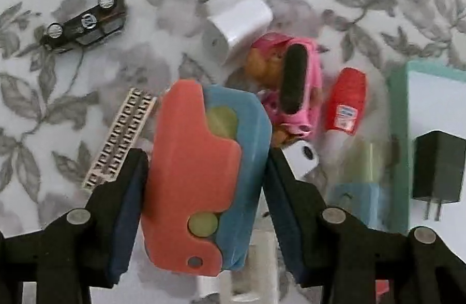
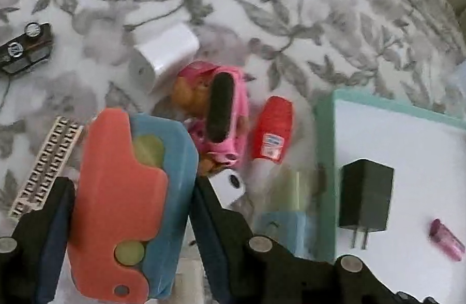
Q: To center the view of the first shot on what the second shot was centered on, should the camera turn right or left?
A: right
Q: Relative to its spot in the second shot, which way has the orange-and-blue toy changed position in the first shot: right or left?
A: right
